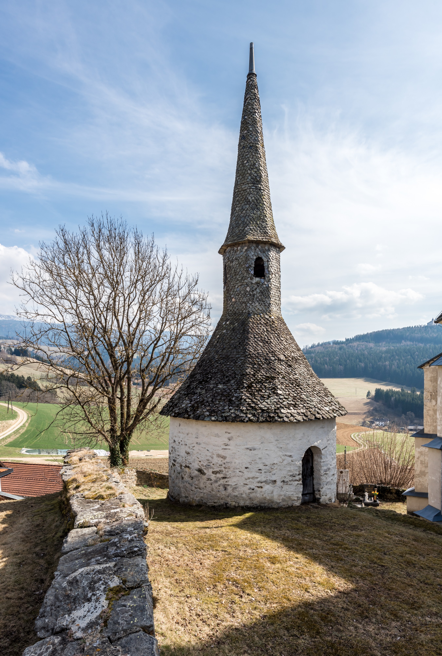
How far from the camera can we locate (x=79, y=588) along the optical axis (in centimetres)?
333

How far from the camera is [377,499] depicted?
19.8 m

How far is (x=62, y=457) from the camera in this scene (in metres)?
38.5

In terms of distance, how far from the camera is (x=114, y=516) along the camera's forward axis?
5.18 meters

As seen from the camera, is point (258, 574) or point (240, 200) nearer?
point (258, 574)

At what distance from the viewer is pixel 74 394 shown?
14406 mm

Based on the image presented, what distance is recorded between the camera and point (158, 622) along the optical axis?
181 inches

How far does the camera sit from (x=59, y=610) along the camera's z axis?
3.08 metres

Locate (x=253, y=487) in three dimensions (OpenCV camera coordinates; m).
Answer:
(0.97, 4.78, 10.66)

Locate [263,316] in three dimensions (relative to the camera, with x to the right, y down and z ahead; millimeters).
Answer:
(1608, -421, 13539)

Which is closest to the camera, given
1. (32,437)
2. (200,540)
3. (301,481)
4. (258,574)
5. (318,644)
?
(318,644)

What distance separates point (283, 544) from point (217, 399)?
451cm

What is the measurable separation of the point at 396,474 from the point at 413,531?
18622 mm

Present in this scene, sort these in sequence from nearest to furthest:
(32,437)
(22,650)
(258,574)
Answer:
(22,650)
(258,574)
(32,437)

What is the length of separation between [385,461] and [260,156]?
24077mm

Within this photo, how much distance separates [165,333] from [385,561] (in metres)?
12.5

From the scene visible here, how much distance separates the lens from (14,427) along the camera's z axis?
45219 mm

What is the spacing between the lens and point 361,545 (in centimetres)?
799

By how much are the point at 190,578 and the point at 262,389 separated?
6.09m

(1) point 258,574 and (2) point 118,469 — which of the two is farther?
(2) point 118,469

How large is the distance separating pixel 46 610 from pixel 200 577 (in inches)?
134

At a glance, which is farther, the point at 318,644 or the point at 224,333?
the point at 224,333

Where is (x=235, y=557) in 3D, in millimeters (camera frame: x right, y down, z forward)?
(278, 4302, 6660)
